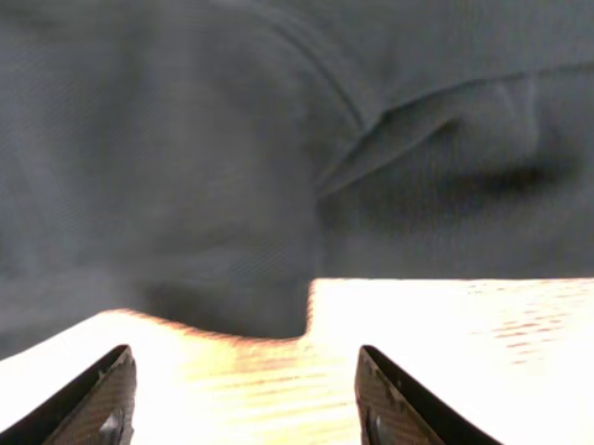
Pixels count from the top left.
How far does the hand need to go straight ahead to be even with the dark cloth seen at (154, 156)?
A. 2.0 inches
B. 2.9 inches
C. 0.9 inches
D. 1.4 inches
A.
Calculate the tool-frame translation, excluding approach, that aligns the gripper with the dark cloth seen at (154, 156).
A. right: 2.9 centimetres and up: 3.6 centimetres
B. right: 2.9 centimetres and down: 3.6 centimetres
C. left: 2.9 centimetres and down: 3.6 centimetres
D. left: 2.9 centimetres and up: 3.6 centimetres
D.
